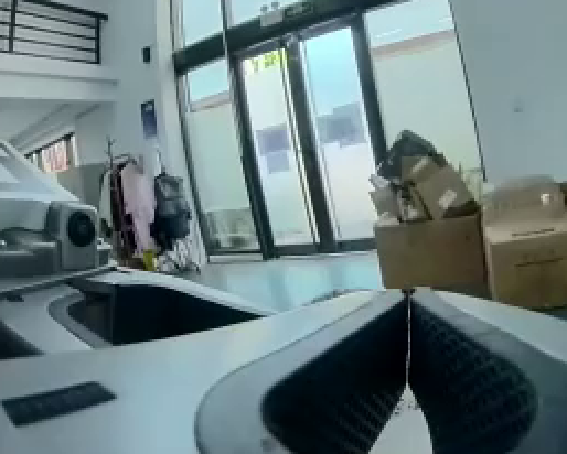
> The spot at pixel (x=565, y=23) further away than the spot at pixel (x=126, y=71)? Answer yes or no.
No.
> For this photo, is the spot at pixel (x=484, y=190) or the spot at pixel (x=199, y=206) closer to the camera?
It looks like the spot at pixel (x=484, y=190) is nearer.
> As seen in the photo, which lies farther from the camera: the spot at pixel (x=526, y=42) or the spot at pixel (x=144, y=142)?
Looks like the spot at pixel (x=144, y=142).
